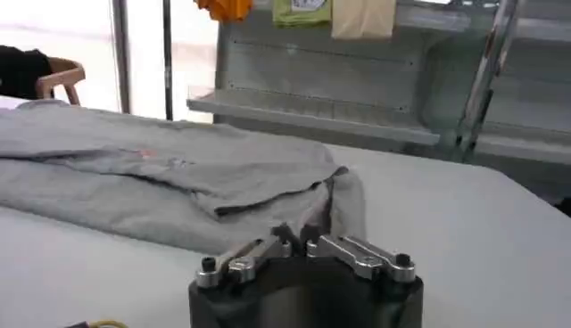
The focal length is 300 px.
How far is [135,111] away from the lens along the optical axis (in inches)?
71.78

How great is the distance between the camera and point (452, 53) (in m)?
1.016

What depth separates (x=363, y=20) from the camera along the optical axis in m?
0.904

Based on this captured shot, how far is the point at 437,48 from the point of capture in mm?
1138

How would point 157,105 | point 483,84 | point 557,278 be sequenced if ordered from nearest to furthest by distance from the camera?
point 557,278
point 483,84
point 157,105

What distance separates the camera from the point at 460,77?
36.59 inches

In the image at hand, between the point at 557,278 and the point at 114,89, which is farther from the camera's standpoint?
the point at 114,89

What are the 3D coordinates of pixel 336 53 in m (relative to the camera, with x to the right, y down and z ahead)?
(0.209, -0.509, 1.288)

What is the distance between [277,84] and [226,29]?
33.2cm

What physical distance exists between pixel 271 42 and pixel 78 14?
1216 mm

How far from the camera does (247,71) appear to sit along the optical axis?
1.379 meters

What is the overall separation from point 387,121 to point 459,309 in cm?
93.4

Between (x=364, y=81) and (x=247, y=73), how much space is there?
1.763 ft

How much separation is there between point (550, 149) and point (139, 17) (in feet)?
6.359

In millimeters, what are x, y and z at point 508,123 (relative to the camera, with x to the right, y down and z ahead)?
(791, -166, 1051)

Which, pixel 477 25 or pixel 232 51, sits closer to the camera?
pixel 477 25

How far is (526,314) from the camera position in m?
0.176

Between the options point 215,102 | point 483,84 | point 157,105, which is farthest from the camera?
point 157,105

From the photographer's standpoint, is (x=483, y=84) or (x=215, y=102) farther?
(x=215, y=102)

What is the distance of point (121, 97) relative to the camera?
1.792 m

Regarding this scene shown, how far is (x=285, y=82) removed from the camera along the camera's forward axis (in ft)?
4.485

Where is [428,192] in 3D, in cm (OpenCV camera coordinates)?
(15.5, 2.5, 32.6)

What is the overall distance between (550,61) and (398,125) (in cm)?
53.4
